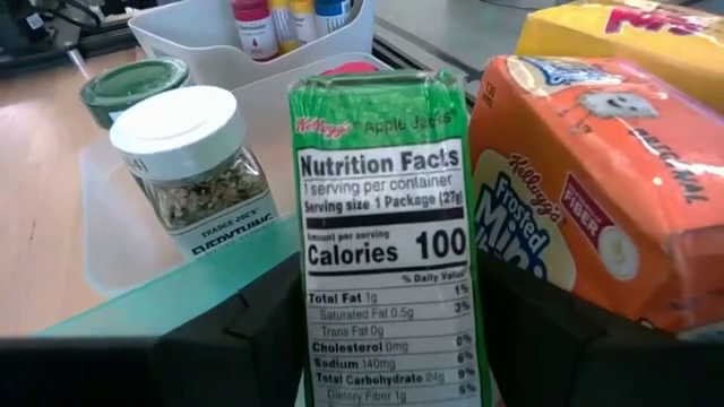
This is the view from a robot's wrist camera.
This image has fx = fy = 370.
(1) Tell me the along-axis distance from the gripper's tips to the yellow box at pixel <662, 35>. Report lengths in cm.
Solution: 1.3
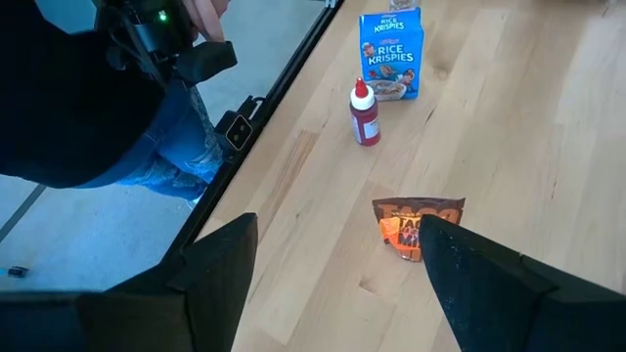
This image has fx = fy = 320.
(2) Tell me the along-axis distance from the gripper's tips to the brown packet. Report lengths in cm.
Solution: 17.2
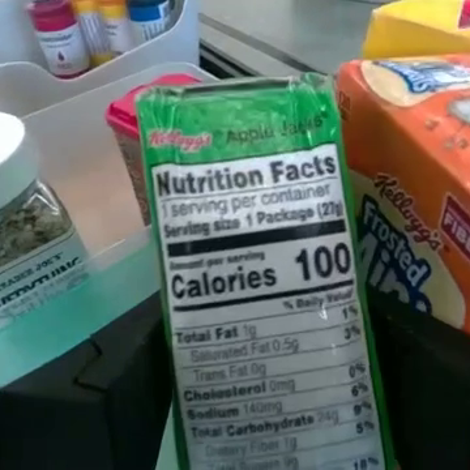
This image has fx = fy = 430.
(3) Tell me the along-axis distance from the gripper's tips to the small bottle at pixel <59, 34>. Report lengths in cm.
Solution: 28.4
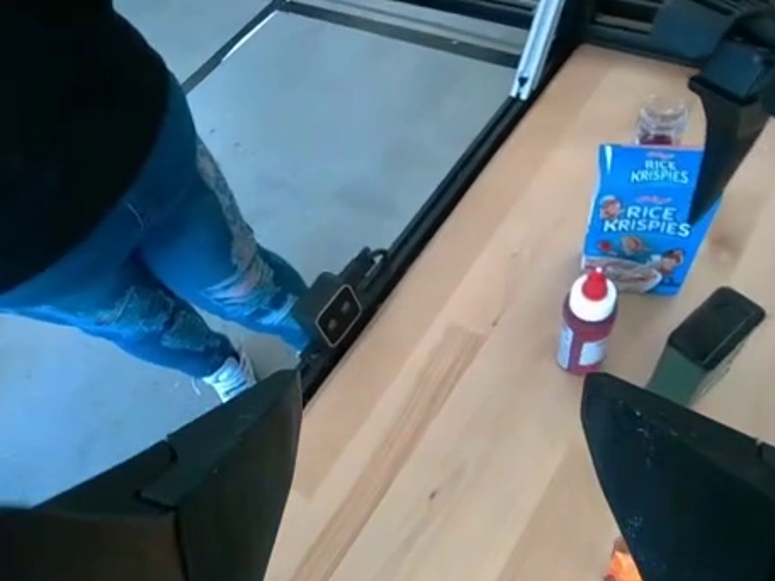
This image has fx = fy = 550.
(4) Tell me the along-axis distance from the gripper's tips to the blue cereal box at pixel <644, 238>. Report lengths in cm.
Solution: 28.2
